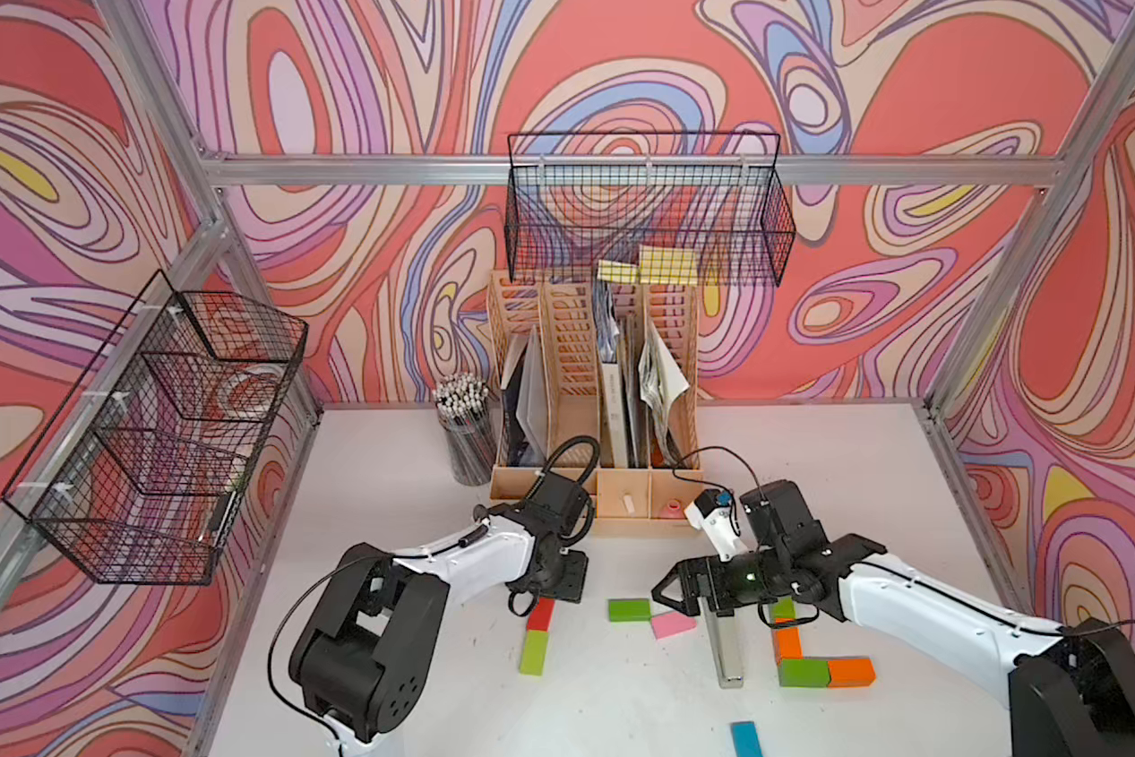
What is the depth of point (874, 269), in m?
1.05
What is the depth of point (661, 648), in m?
0.93
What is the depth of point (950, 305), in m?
1.12
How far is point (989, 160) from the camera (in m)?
0.92
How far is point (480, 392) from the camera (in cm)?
99.1
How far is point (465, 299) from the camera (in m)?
1.10
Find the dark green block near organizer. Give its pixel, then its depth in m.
(793, 674), 0.902 m
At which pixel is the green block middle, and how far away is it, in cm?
(630, 608), 94.8 cm
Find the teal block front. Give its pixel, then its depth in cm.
(748, 750), 83.2 cm
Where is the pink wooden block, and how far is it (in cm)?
(665, 626), 94.0 cm
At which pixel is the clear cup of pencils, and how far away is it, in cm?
(466, 408), 97.4 cm
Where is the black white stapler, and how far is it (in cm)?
(726, 630), 90.6 cm
